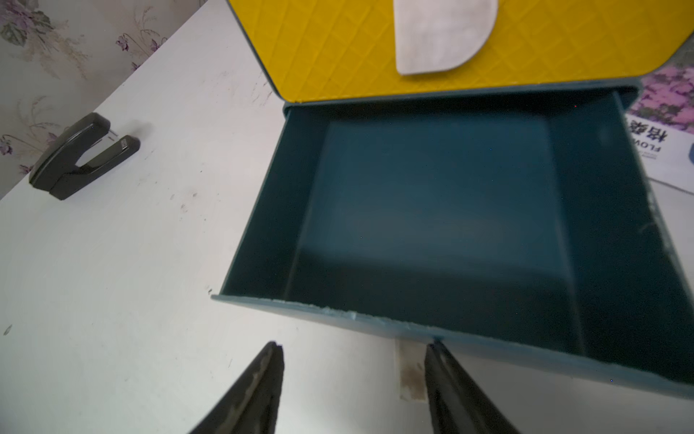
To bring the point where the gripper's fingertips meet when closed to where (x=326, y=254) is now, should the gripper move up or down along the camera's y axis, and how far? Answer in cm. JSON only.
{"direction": "up", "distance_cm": 2.5}

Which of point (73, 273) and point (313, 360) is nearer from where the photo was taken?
point (313, 360)

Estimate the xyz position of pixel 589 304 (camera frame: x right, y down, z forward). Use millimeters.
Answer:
(126, 43, 126)

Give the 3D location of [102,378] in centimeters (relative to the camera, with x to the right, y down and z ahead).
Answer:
(-18.2, 11.3, 18.1)

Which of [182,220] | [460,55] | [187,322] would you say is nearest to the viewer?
[460,55]

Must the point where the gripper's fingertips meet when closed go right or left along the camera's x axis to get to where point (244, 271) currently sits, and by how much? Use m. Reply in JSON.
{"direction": "left", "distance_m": 0.058}

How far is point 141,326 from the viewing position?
19.3 cm

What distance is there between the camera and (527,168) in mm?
158

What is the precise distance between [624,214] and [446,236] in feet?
0.256

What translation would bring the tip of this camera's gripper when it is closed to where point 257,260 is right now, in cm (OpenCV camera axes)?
(-5.4, -2.5, 5.0)

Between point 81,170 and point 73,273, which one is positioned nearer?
point 73,273

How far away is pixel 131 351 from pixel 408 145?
0.258 m

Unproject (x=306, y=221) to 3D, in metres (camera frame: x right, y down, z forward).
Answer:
(-0.031, 0.004, 0.186)

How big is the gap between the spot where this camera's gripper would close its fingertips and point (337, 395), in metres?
0.069

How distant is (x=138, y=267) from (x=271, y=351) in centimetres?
21.2

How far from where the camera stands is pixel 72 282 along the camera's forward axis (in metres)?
0.229

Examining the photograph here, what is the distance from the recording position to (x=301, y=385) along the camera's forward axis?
0.493 ft

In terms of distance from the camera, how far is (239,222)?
8.56 inches

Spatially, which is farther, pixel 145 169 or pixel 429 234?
pixel 145 169

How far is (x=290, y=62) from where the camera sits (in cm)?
12.6

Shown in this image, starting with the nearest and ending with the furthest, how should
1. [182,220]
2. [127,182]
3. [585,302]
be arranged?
[585,302]
[182,220]
[127,182]

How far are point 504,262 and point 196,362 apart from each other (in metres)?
0.214

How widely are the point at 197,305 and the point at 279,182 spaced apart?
119 millimetres

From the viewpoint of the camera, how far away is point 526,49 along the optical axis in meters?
0.103

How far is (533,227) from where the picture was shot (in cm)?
14.6

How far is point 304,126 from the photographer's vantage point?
172 mm

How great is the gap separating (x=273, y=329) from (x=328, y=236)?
7.1 centimetres
